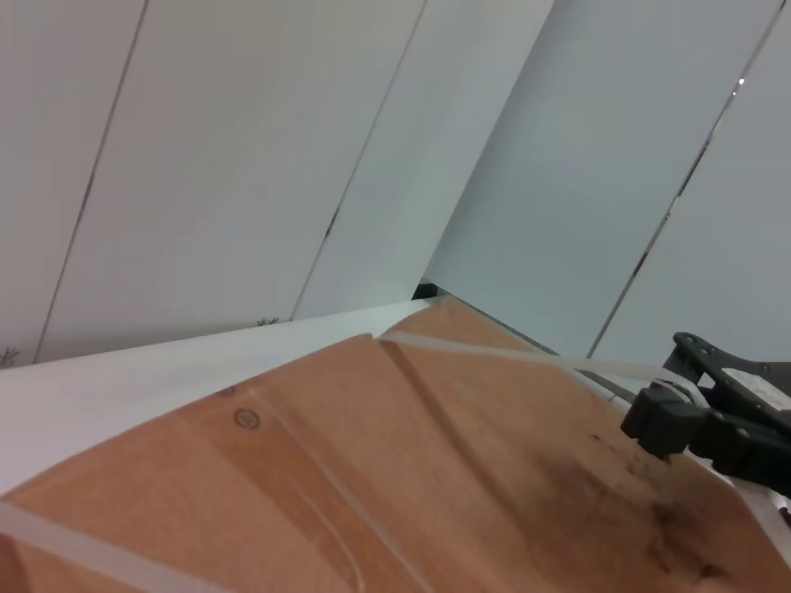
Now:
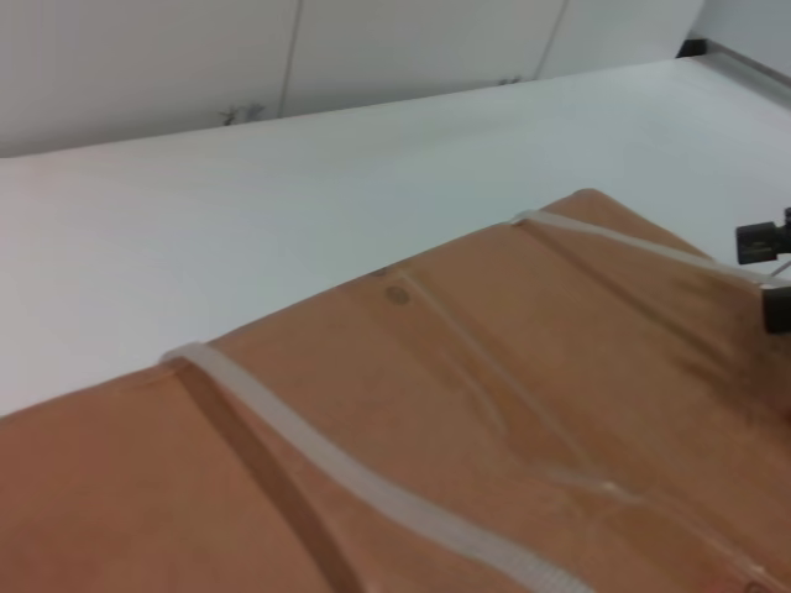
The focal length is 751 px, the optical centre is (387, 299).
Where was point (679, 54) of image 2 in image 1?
[414, 297]
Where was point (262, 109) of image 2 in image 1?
[17, 354]
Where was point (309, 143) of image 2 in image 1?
[65, 390]
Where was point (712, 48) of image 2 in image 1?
[440, 291]
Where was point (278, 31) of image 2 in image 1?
[42, 285]
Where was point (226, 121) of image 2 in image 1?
out of view
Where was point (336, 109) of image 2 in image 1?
[97, 350]
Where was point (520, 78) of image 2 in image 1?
[278, 318]
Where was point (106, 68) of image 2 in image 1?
out of view
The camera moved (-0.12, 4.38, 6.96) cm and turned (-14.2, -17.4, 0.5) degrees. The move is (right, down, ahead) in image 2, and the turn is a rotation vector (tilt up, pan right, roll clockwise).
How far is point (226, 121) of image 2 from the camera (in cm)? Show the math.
Match in image 1: out of view, so can't triangulate
Depth ≈ 68.7 cm
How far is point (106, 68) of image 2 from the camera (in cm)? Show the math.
Match in image 1: out of view, so can't triangulate
Depth ≈ 58.1 cm
